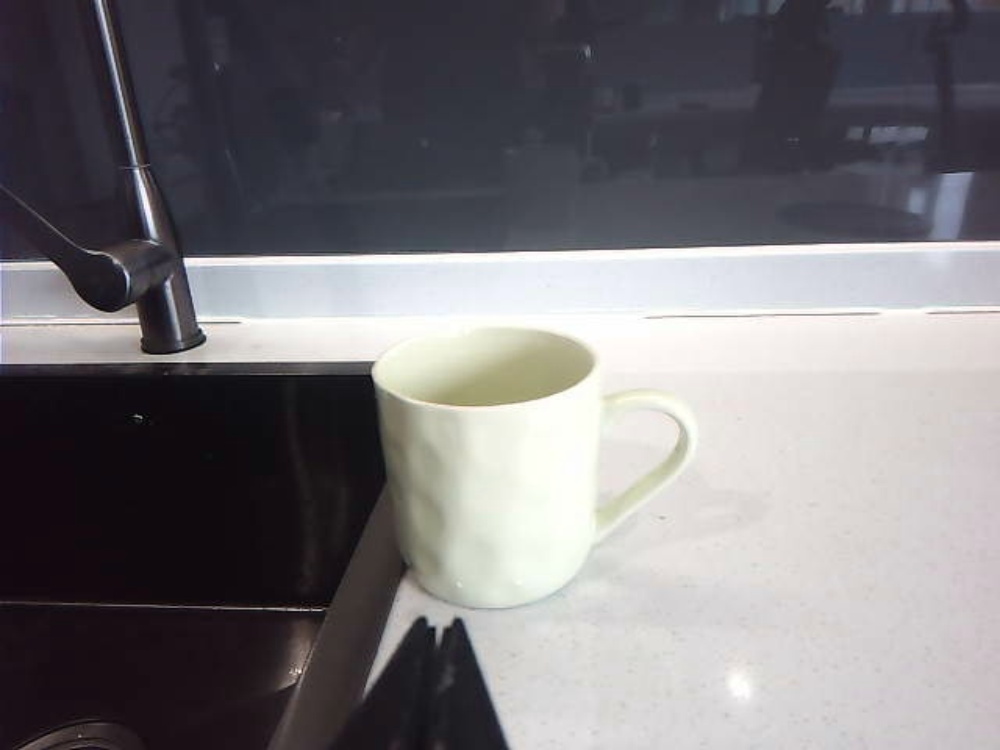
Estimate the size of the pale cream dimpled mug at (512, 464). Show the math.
Real size ~ 12.4 cm
Edge pixels: (388, 481), (698, 440)
Size in the image = sqrt((698 - 388)**2 + (481 - 440)**2) = 313 px
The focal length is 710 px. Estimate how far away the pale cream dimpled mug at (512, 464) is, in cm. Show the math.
Distance = focal length * real size / size in the image = 710 * 12.4 / 313 = 28.1 cm
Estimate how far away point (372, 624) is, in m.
0.27
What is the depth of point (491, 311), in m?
0.61
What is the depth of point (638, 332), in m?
0.57
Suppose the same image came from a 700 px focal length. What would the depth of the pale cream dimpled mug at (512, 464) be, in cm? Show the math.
Distance = focal length * real size / size in the image = 700 * 12.4 / 313 = 27.7 cm
